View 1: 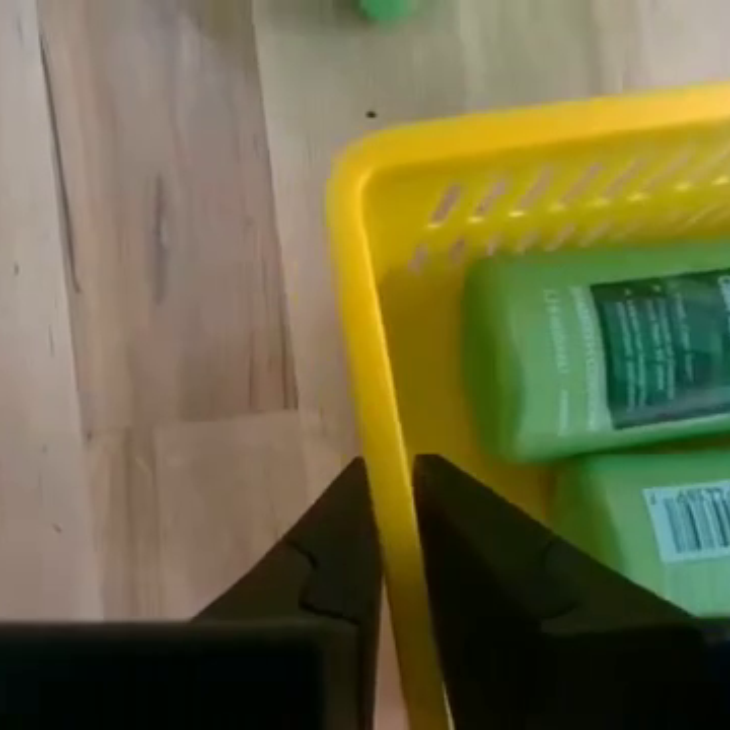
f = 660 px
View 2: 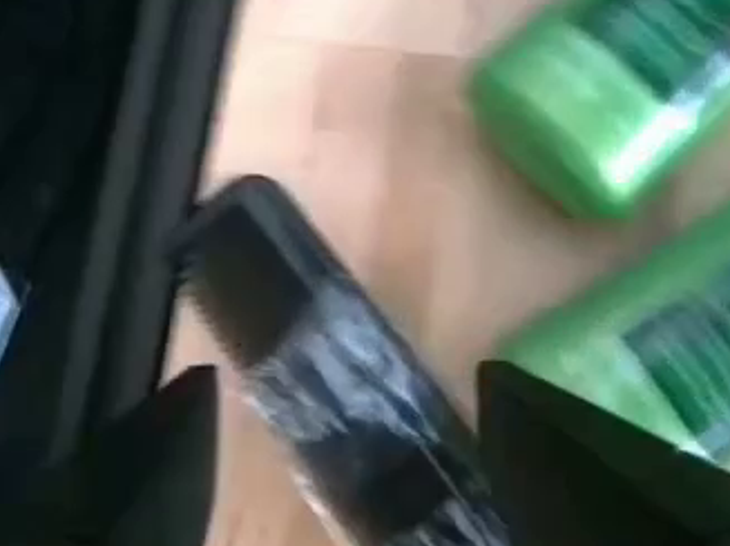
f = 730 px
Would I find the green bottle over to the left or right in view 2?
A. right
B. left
A
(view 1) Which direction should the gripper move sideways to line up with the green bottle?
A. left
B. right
B
